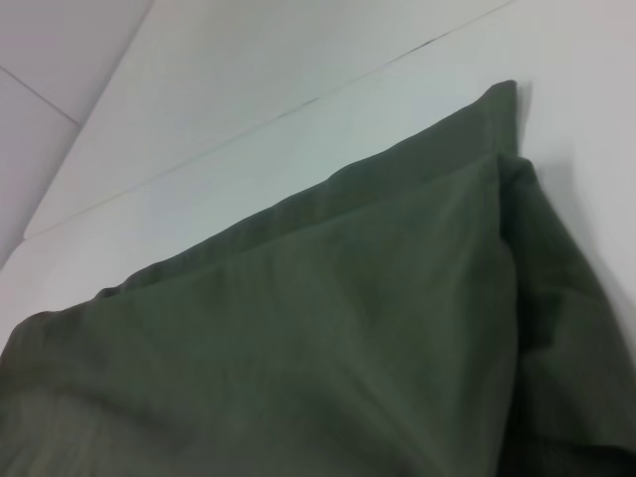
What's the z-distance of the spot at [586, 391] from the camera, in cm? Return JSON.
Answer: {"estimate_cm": 21.6}
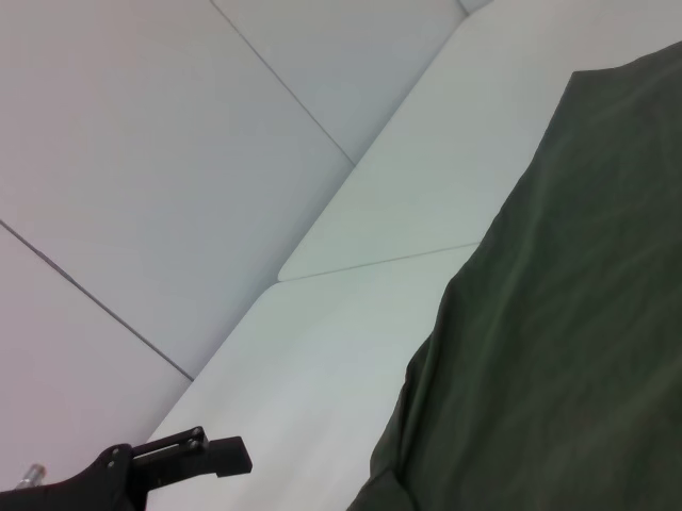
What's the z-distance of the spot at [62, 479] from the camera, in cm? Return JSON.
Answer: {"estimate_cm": 71.9}
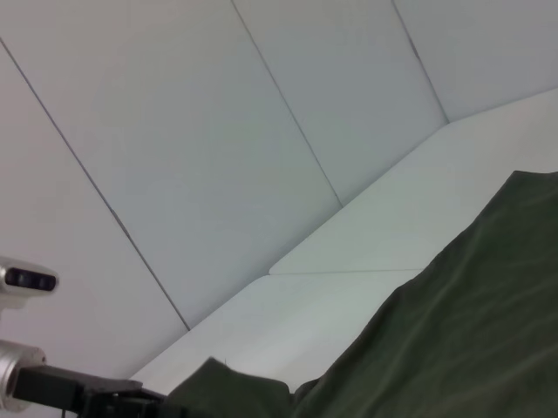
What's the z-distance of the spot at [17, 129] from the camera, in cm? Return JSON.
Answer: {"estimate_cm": 77.3}
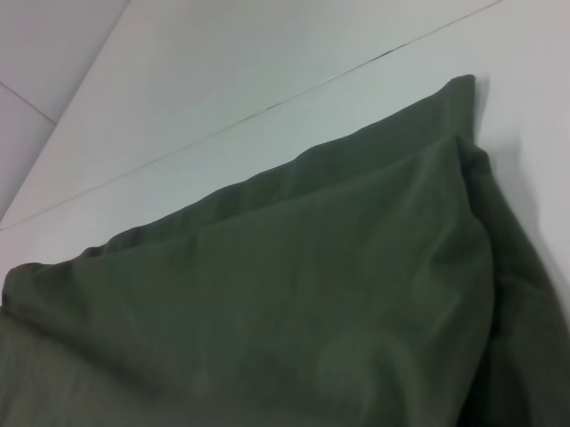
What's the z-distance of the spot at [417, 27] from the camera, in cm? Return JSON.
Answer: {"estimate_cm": 39.8}
